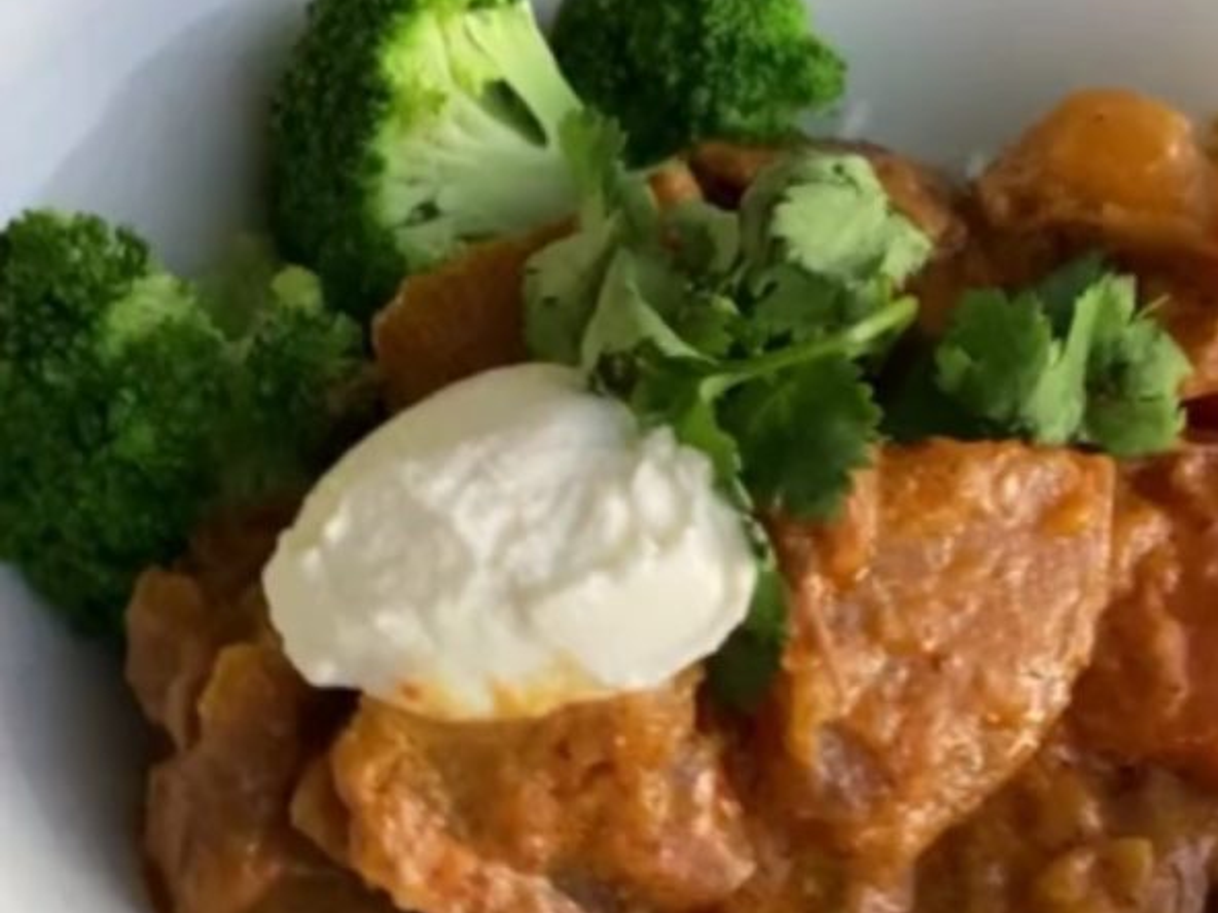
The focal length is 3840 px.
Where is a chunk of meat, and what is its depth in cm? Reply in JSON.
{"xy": [544, 817], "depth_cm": 38.1}
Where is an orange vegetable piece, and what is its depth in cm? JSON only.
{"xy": [1109, 173], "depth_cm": 42.1}
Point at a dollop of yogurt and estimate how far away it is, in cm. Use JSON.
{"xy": [509, 556], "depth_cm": 37.2}
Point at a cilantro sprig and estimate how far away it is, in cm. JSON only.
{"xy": [737, 332], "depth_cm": 38.2}
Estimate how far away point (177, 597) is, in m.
0.404
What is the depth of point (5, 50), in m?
0.424
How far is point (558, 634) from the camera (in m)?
0.370
